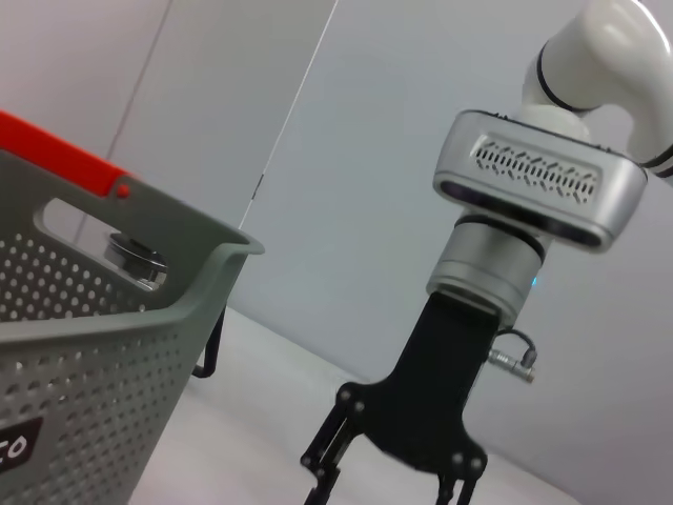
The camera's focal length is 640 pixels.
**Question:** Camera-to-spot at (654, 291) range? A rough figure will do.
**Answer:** 0.84 meters

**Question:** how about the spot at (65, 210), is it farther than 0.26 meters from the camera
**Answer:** yes

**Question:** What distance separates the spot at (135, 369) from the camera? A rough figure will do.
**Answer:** 0.30 meters

